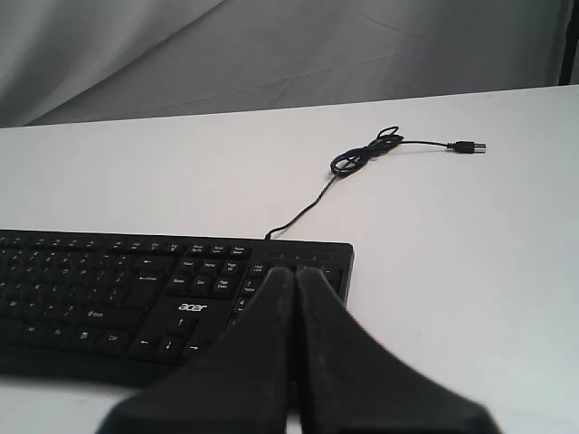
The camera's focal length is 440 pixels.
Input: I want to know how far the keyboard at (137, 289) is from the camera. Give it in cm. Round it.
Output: 37
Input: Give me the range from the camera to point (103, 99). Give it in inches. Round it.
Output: 46
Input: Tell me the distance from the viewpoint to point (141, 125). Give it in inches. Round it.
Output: 28
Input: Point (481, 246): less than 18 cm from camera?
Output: nope
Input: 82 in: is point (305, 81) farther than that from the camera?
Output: nope
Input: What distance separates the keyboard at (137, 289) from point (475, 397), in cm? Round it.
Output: 26
